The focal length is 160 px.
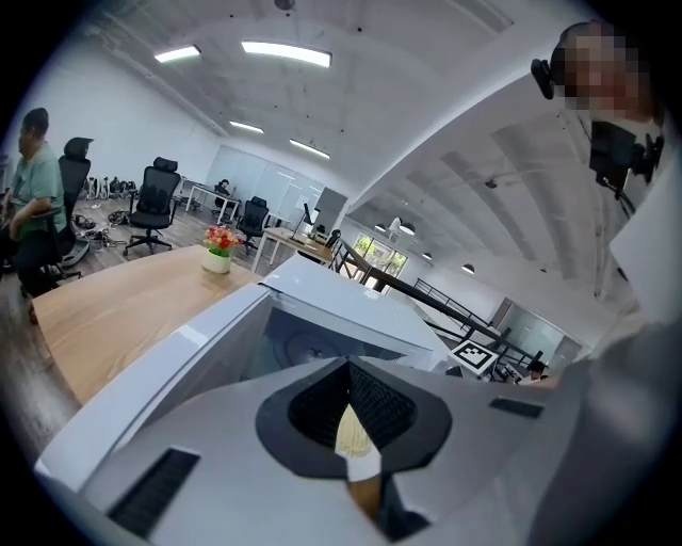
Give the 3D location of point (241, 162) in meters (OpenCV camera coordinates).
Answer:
(-3.208, -3.542, 3.955)

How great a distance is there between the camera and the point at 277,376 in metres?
0.076

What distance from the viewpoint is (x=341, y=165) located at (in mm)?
4511

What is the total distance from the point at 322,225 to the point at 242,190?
284.2 cm

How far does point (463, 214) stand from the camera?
3721 millimetres

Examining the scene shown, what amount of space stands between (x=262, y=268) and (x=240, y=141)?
14.883ft

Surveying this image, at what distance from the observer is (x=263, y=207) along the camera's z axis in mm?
2989

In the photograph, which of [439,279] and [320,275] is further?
[439,279]

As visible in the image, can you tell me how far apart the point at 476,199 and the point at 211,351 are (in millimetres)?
4572

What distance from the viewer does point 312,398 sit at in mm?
71

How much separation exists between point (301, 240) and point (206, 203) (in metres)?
4.286

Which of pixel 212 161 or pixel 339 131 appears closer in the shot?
pixel 339 131

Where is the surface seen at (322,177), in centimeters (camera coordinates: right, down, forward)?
(-66.6, -308.0, 460.4)

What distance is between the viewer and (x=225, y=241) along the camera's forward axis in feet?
1.803

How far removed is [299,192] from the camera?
469.8 cm

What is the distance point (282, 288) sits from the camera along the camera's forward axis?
244 mm

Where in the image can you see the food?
(351, 435)

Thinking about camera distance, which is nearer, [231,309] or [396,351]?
[231,309]
